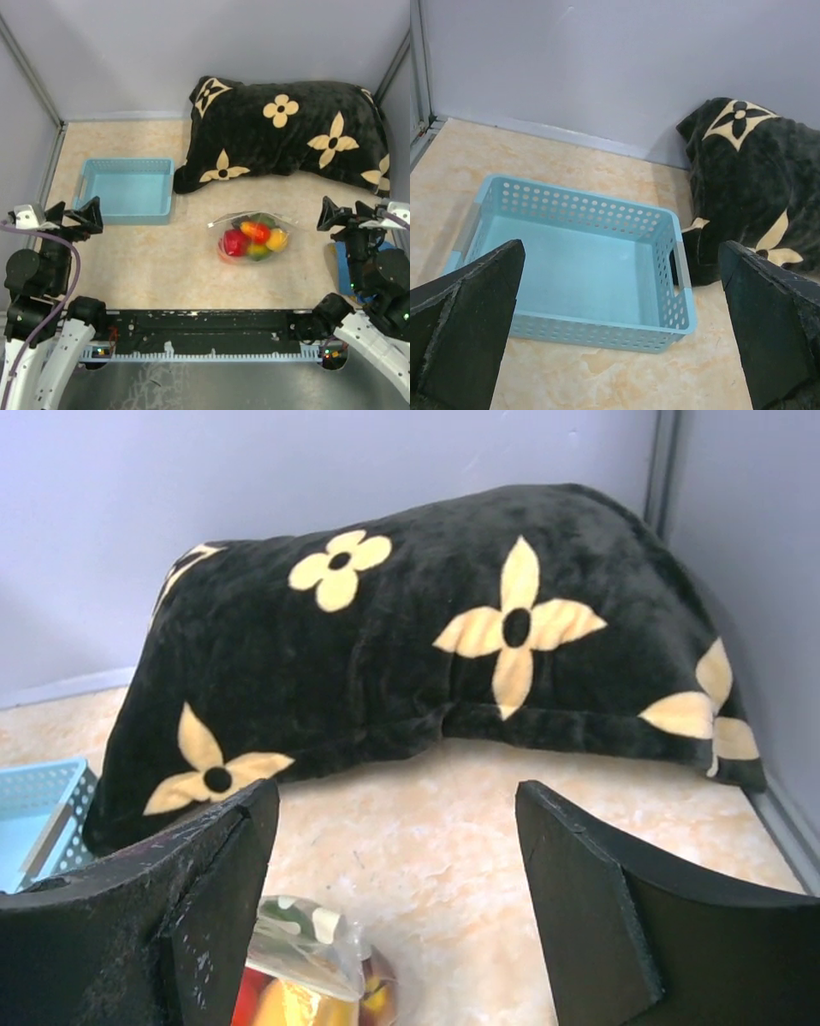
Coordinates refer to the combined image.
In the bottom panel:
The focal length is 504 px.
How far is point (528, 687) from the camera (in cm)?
47.4
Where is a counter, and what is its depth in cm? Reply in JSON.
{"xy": [422, 853], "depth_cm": 48.9}
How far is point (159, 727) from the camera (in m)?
0.495
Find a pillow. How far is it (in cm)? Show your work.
Position in the image: (422, 654)
Endpoints: (130, 686), (716, 631)
Size in pixels = √((716 - 130)² + (686 - 631)²) = 589 px
Physical size ≈ 58.2 cm
Distance from the camera = focal length × physical size / size in pixels = 504 × 58.2 / 589 = 49.8 cm
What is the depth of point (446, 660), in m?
0.471
